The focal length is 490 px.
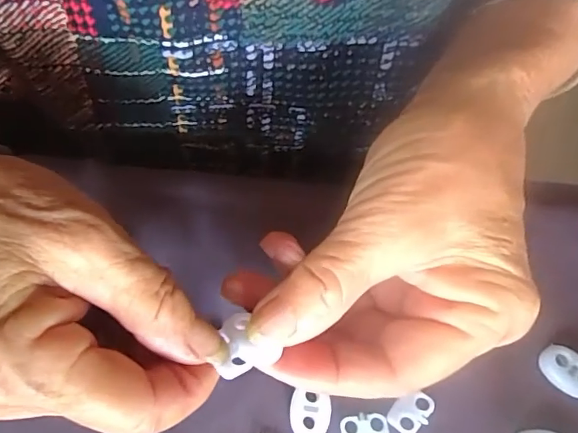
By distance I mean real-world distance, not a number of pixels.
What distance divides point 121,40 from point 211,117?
0.184 feet

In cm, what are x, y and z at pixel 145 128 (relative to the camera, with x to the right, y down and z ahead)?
(-7.4, -4.4, 24.7)

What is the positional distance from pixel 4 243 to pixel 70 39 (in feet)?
0.398

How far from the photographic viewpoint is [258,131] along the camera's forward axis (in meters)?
0.253

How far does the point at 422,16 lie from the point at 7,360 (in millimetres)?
188

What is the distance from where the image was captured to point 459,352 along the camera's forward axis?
161 mm

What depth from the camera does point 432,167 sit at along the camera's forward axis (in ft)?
0.541

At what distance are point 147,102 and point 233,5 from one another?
6.1 cm

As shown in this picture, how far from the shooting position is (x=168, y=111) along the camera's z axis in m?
0.240

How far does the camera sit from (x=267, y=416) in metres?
0.189

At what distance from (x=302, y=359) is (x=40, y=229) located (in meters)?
0.092

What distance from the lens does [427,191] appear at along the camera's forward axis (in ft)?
0.532

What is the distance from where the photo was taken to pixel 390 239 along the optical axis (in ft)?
0.516

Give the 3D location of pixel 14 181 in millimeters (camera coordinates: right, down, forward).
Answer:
(-79, -11, 132)

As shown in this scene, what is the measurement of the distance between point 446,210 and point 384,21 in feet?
0.291

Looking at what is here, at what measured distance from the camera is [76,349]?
120mm

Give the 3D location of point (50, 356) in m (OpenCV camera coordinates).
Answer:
(-0.062, 0.036, 0.115)

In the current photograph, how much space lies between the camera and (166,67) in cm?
21.8
